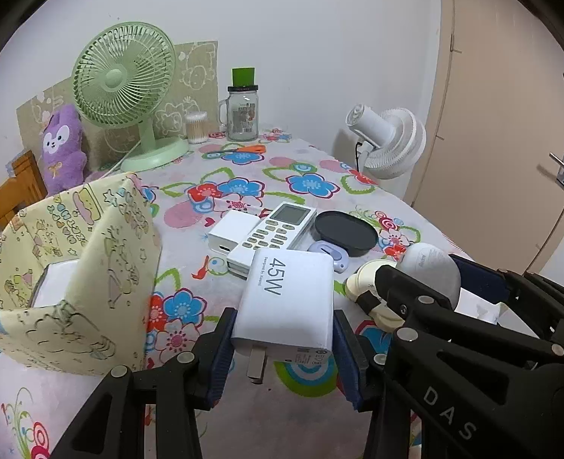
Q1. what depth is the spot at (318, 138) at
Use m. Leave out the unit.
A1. 0.803

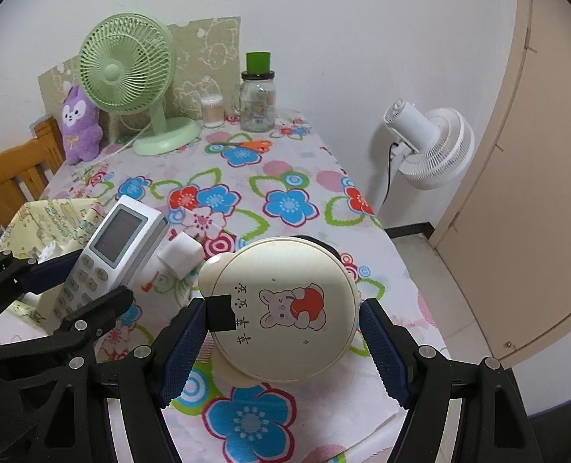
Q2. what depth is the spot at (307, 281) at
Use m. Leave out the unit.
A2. 0.116

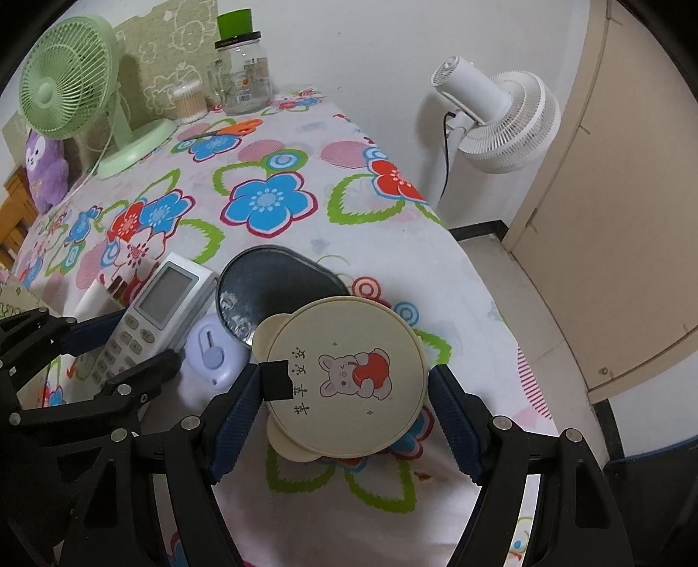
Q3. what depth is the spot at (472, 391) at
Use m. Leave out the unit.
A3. 0.128

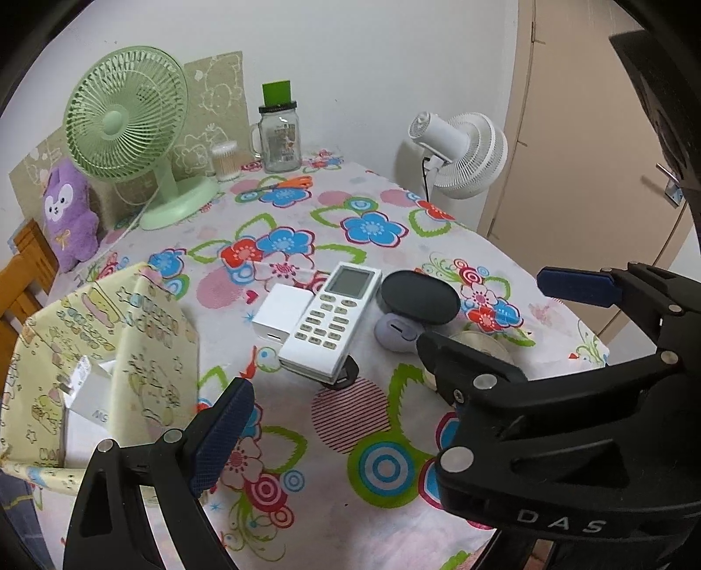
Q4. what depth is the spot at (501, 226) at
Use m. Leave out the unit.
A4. 1.138

